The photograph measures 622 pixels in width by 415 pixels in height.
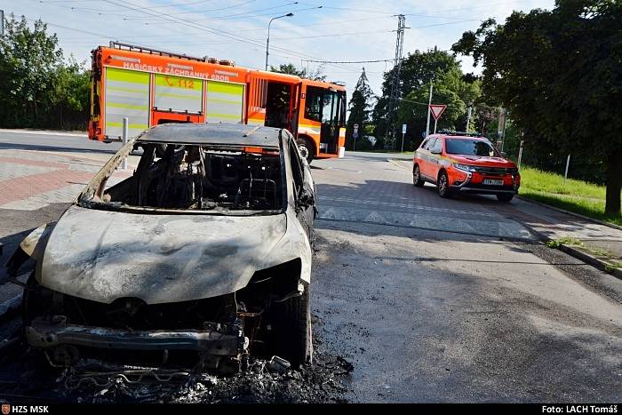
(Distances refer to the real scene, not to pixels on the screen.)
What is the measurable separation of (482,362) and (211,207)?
8.82 ft

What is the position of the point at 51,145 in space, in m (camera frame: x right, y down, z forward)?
(-10.28, -2.47, 20.72)

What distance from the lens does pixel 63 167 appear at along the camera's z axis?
43.3 feet

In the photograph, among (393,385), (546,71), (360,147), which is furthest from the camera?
(360,147)

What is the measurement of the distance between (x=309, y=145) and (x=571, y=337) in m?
15.6

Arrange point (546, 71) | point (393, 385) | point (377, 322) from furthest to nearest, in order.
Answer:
1. point (546, 71)
2. point (377, 322)
3. point (393, 385)

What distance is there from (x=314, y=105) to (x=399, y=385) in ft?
55.3

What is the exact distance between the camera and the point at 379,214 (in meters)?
11.2

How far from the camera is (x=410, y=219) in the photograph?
35.7 ft

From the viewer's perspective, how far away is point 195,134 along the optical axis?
16.5 feet

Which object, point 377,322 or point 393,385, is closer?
point 393,385

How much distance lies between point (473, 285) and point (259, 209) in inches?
123

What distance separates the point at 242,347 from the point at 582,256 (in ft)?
24.4

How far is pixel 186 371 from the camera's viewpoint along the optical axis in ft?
9.99

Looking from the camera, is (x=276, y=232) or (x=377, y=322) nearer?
(x=276, y=232)

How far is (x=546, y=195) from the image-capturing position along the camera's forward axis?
1733 cm

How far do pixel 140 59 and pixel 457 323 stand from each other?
599 inches

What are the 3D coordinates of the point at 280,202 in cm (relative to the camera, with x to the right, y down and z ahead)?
(-26, -5, 450)

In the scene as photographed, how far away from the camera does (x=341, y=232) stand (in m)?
9.10

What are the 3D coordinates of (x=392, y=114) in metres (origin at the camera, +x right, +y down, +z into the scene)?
(10.77, -12.36, 69.12)

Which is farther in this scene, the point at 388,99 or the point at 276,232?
the point at 388,99

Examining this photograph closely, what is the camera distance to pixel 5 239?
21.3 feet

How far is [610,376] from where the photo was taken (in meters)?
3.97
